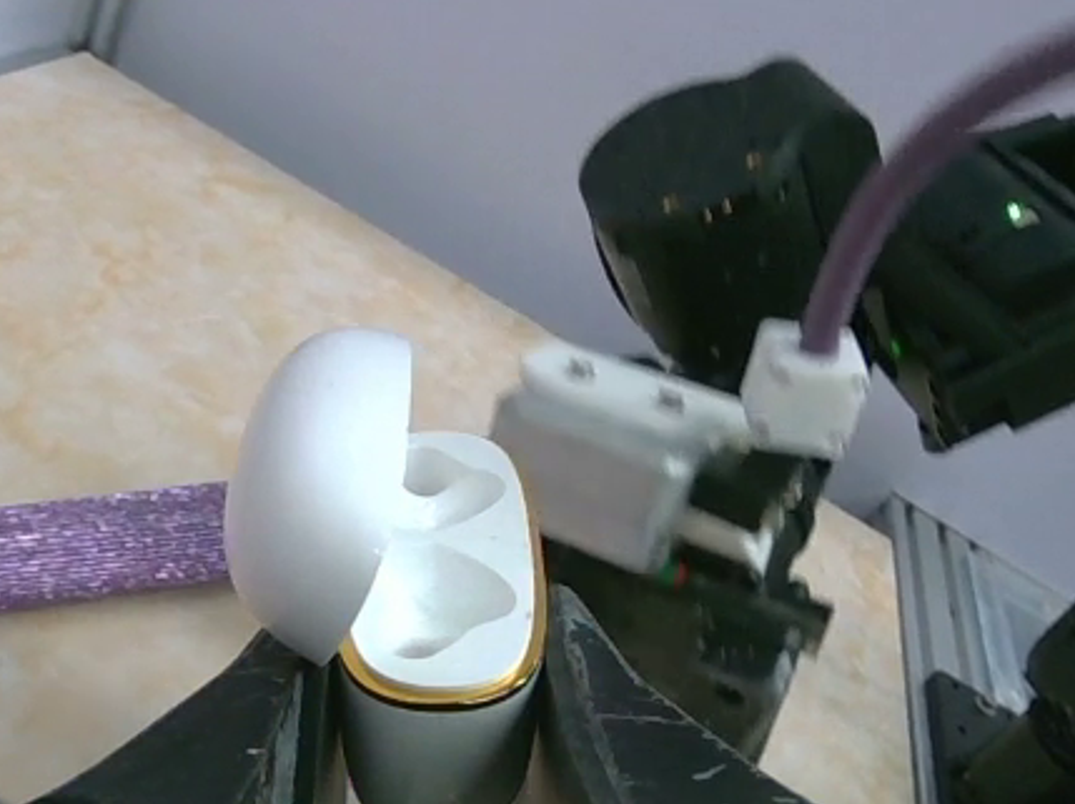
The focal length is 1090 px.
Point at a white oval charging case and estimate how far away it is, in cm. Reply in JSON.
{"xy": [342, 587], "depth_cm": 10.4}
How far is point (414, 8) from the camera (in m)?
0.787
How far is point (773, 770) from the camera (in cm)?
54.7
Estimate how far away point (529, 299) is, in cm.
86.4
